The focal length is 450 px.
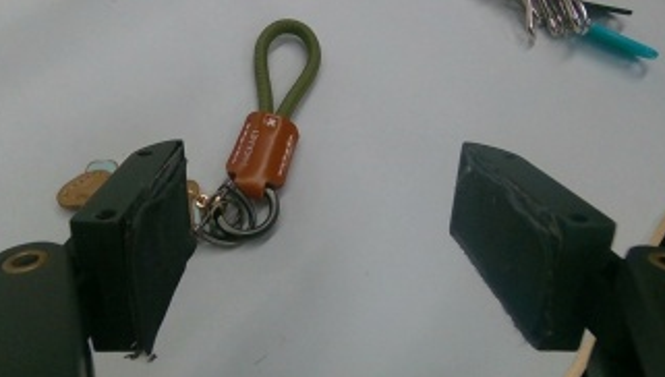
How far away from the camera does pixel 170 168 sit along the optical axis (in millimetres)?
92

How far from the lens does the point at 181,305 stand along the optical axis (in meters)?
0.167

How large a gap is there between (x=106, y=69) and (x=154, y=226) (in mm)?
161

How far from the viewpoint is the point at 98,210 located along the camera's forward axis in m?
0.074

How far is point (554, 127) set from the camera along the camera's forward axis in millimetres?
243

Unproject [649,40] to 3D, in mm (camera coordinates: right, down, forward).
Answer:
(193, -91, 289)

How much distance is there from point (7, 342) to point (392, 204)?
165 millimetres

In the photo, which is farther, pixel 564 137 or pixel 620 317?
pixel 564 137

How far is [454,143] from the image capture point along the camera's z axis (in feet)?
0.741

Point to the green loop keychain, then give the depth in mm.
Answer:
(266,129), 195 mm

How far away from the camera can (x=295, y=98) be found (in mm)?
213

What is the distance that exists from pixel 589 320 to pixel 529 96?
7.65 inches

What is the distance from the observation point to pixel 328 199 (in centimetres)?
19.9

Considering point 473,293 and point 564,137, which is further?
point 564,137

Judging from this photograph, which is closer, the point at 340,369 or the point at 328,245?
the point at 340,369

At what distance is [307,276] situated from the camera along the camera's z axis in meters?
0.181

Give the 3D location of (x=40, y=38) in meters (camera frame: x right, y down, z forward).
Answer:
(-0.146, -0.075, 0.210)

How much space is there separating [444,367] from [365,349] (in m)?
0.031
